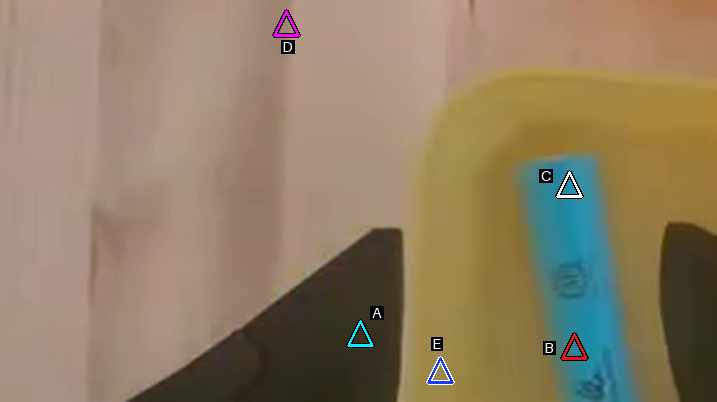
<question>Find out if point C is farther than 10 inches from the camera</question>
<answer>nope</answer>
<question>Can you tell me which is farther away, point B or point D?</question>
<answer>point D</answer>
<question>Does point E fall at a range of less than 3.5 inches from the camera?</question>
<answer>nope</answer>
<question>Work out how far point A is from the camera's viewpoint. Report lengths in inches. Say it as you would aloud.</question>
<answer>three inches</answer>
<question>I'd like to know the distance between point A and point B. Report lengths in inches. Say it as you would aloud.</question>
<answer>four inches</answer>
